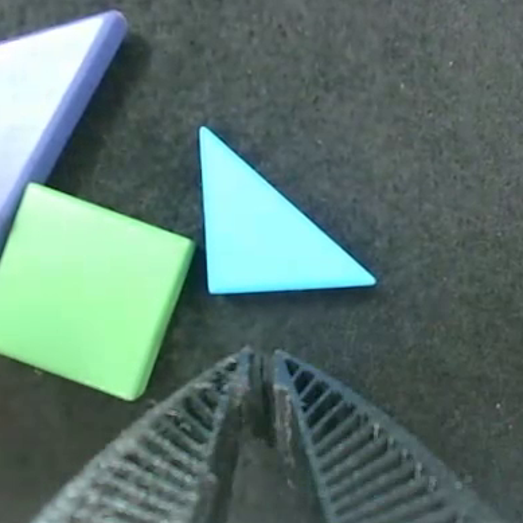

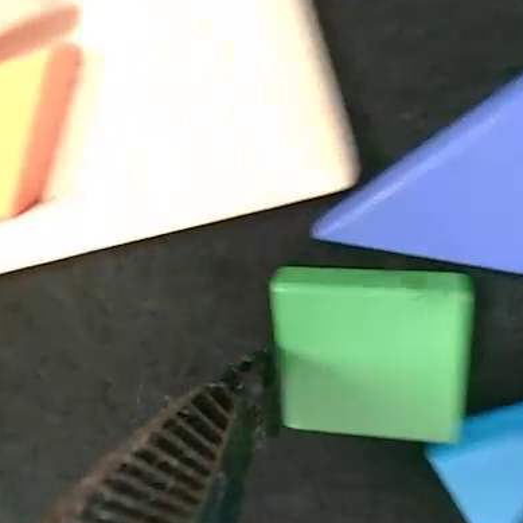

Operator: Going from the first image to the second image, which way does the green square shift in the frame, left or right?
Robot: right
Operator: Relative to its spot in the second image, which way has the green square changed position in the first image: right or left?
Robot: left
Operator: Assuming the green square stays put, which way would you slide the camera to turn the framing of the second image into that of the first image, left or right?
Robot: right
